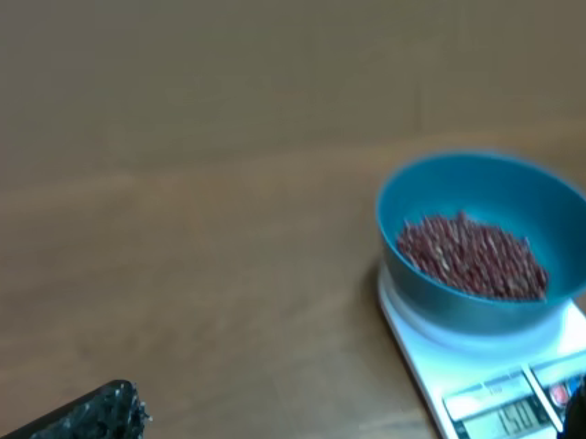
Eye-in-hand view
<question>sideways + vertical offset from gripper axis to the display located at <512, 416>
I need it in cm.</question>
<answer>Right: 10.4 cm; down: 16.5 cm</answer>
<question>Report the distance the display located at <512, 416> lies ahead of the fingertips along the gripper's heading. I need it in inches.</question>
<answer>Approximately 6.1 in</answer>
